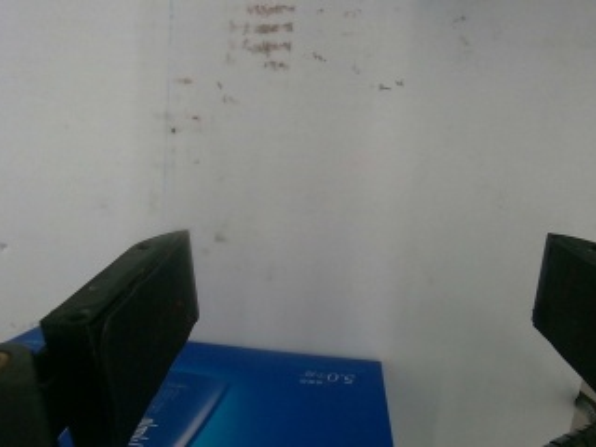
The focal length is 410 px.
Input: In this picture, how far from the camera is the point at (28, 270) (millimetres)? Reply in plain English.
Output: From where the picture was taken, the point at (28, 270) is about 297 millimetres away.
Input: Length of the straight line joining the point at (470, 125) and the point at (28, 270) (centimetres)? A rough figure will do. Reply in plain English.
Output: The estimated distance from the point at (28, 270) to the point at (470, 125) is 32 centimetres.
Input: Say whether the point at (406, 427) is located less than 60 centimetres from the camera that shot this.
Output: yes
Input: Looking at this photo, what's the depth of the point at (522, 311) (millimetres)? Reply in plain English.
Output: Relative to the camera, the point at (522, 311) sits at a depth of 261 millimetres.
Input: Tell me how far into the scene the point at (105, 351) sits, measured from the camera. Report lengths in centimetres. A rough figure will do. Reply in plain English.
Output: The distance between the lens and the point at (105, 351) is 6 centimetres.
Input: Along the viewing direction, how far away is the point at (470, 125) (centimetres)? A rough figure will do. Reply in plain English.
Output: Looking through the camera, the point at (470, 125) is about 25 centimetres away.
